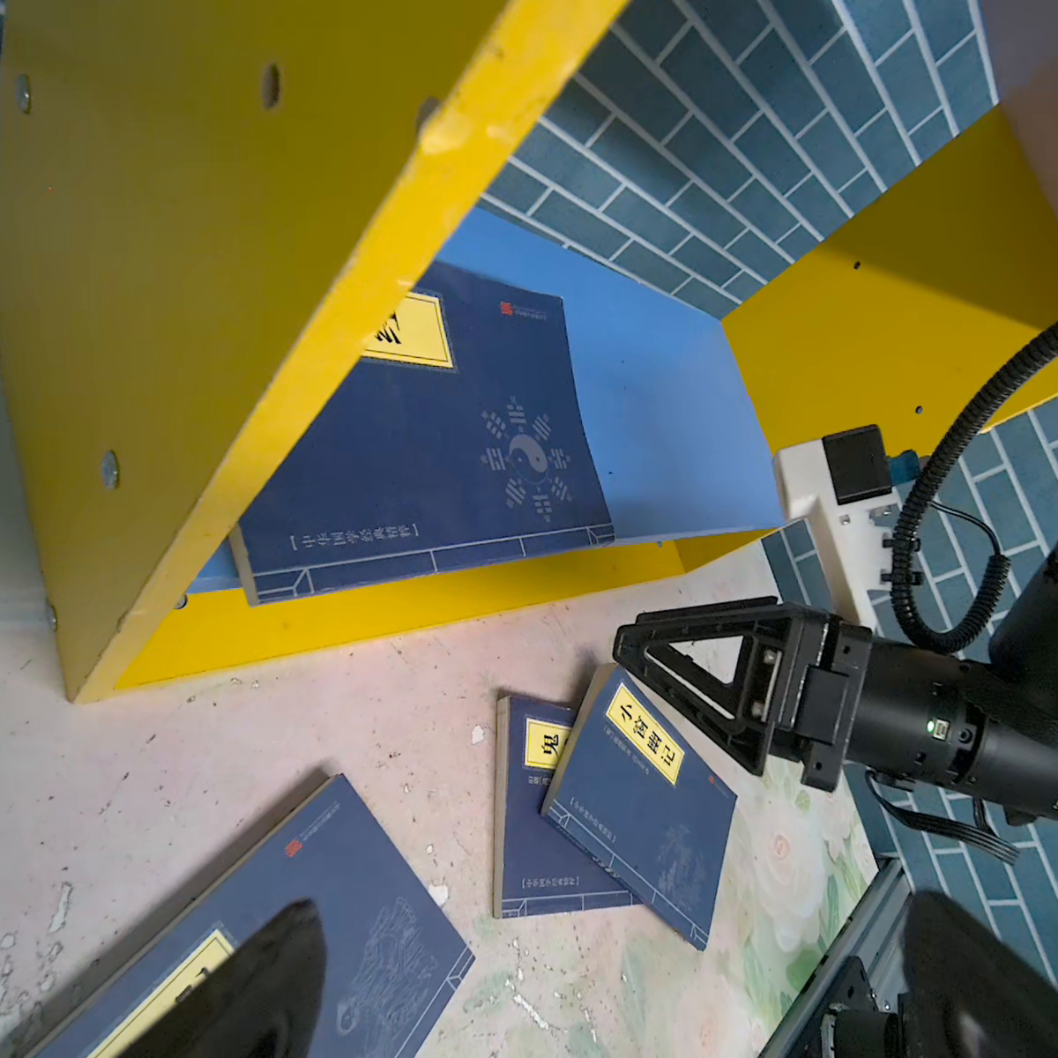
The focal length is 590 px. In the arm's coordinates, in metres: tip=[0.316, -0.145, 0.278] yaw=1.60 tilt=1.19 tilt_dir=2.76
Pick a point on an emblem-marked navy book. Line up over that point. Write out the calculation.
Emblem-marked navy book: at (637, 799)
Going straight down, the gripper lands at: (167, 959)
Error right in the picture ≈ 0.281 m
Error up in the picture ≈ 0.102 m
Picture right, in the arm's axes = (cos(yaw), sin(yaw)) = (cos(1.60), sin(1.60)) = (-0.029, 1.000)
Picture up, in the arm's axes = (-sin(yaw), cos(yaw)) = (-1.000, -0.029)
Move = error right × picture right + error up × picture up = 0.281 × (-0.029, 1.000) + 0.102 × (-1.000, -0.029) = (-0.110, 0.278) m
Target = tip + move = (0.316, -0.145) + (-0.110, 0.278) = (0.206, 0.133) m
Distance to move = √((-0.110)² + 0.278²) = 0.299 m
Lined up to begin with (within 0.02 m)? 0.299 ≥ 0.02, so no
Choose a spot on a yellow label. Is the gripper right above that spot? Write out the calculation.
Yellow label: at (631, 718)
Going straight down, the gripper lands at: (167, 959)
Error right in the picture ≈ 0.267 m
Error up in the picture ≈ 0.156 m
Picture right, in the arm's axes = (cos(yaw), sin(yaw)) = (cos(1.60), sin(1.60)) = (-0.029, 1.000)
Picture up, in the arm's axes = (-sin(yaw), cos(yaw)) = (-1.000, -0.029)
Move = error right × picture right + error up × picture up = 0.267 × (-0.029, 1.000) + 0.156 × (-1.000, -0.029) = (-0.164, 0.262) m
Target = tip + move = (0.316, -0.145) + (-0.164, 0.262) = (0.152, 0.117) m
Distance to move = √((-0.164)² + 0.262²) = 0.309 m
Lined up (within 0.02 m)? 0.309 ≥ 0.02, so no
